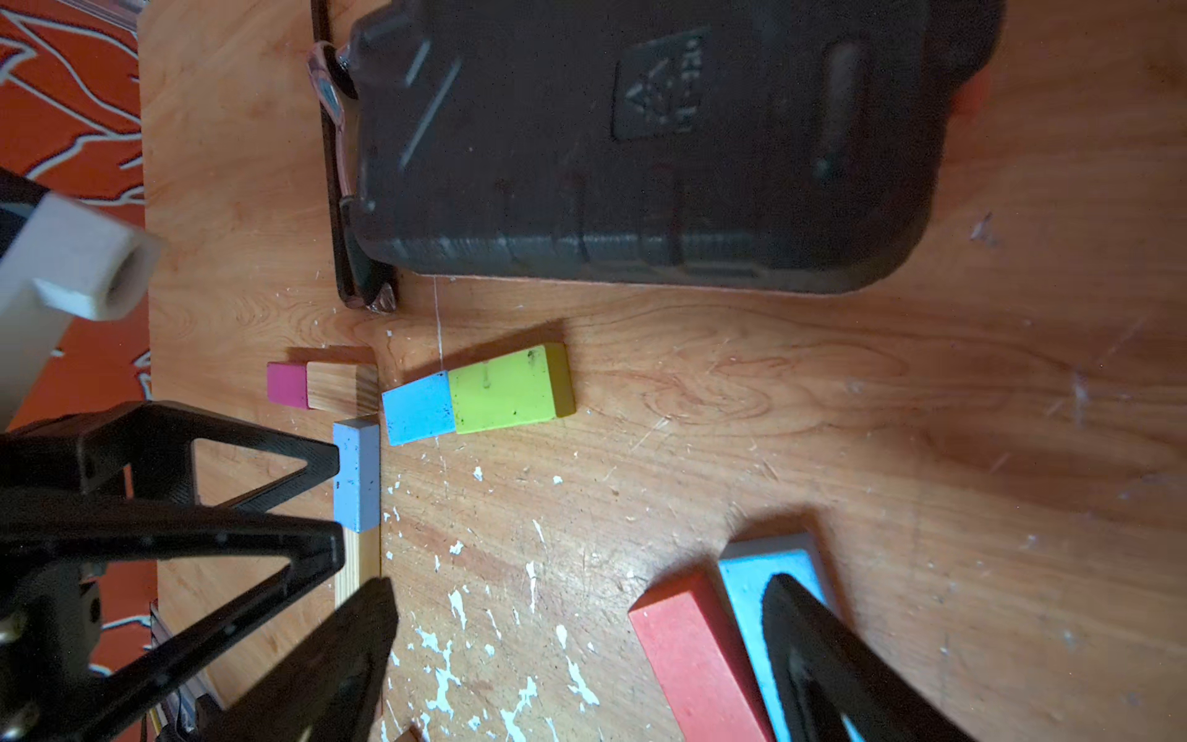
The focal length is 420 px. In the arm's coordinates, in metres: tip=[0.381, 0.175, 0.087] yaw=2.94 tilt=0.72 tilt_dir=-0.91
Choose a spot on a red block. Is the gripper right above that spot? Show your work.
Red block: at (700, 662)
Where the gripper would land: (689, 506)
Gap right in the picture ~ 0.010 m
Gap up in the picture ~ -0.044 m
Picture right, in the arm's axes = (cos(yaw), sin(yaw)) = (cos(2.94), sin(2.94)) = (-0.980, 0.200)
Picture up, in the arm's axes = (-sin(yaw), cos(yaw)) = (-0.200, -0.980)
Move = gap right * picture right + gap up * picture up = 0.010 * (-0.980, 0.200) + (-0.044) * (-0.200, -0.980) = (-0.001, 0.045) m
Goal = tip + move = (0.381, 0.175) + (-0.001, 0.045) = (0.380, 0.220) m
Length of the move = sqrt((-0.001)**2 + 0.045**2) = 0.045 m
Lined up (within 0.02 m)? 0.045 >= 0.02, so no
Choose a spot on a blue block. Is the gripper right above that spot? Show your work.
Blue block: at (745, 579)
Where the gripper would land: (689, 506)
Gap right in the picture ~ 0.023 m
Gap up in the picture ~ -0.014 m
Picture right, in the arm's axes = (cos(yaw), sin(yaw)) = (cos(2.94), sin(2.94)) = (-0.980, 0.200)
Picture up, in the arm's axes = (-sin(yaw), cos(yaw)) = (-0.200, -0.980)
Move = gap right * picture right + gap up * picture up = 0.023 * (-0.980, 0.200) + (-0.014) * (-0.200, -0.980) = (-0.020, 0.018) m
Goal = tip + move = (0.381, 0.175) + (-0.020, 0.018) = (0.361, 0.193) m
Length of the move = sqrt((-0.020)**2 + 0.018**2) = 0.027 m
Lined up (within 0.02 m)? 0.027 >= 0.02, so no
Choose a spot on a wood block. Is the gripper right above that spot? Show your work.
Wood block: at (331, 385)
Where the gripper would land: (689, 506)
Gap right in the picture ~ -0.230 m
Gap up in the picture ~ 0.031 m
Picture right, in the arm's axes = (cos(yaw), sin(yaw)) = (cos(2.94), sin(2.94)) = (-0.980, 0.200)
Picture up, in the arm's axes = (-sin(yaw), cos(yaw)) = (-0.200, -0.980)
Move = gap right * picture right + gap up * picture up = -0.230 * (-0.980, 0.200) + 0.031 * (-0.200, -0.980) = (0.219, -0.076) m
Goal = tip + move = (0.381, 0.175) + (0.219, -0.076) = (0.600, 0.099) m
Length of the move = sqrt(0.219**2 + (-0.076)**2) = 0.232 m
Lined up (within 0.02 m)? 0.232 >= 0.02, so no
